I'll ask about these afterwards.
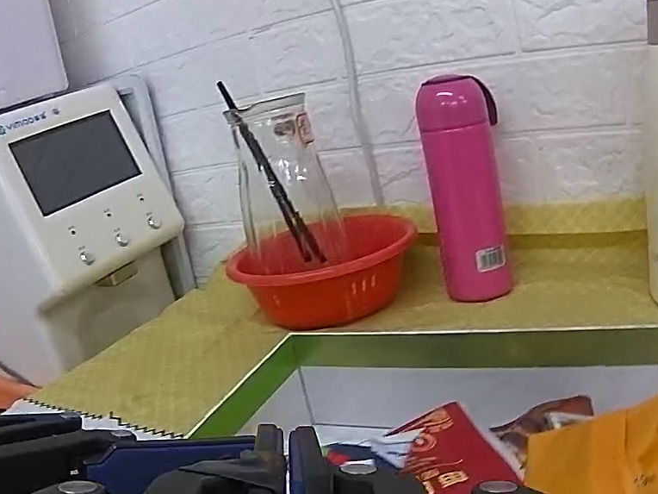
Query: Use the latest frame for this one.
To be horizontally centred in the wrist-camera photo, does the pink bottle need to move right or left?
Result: Left.
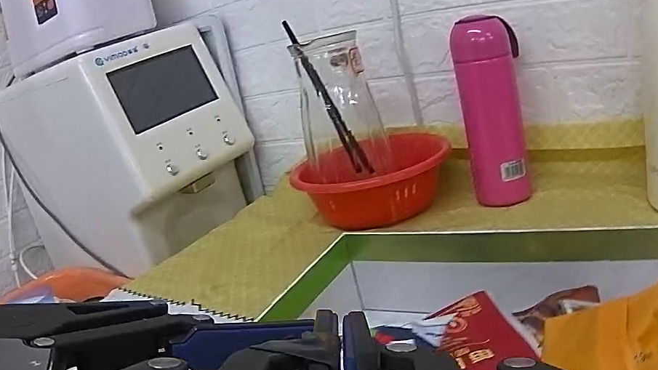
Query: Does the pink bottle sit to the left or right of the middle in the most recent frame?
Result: Right.
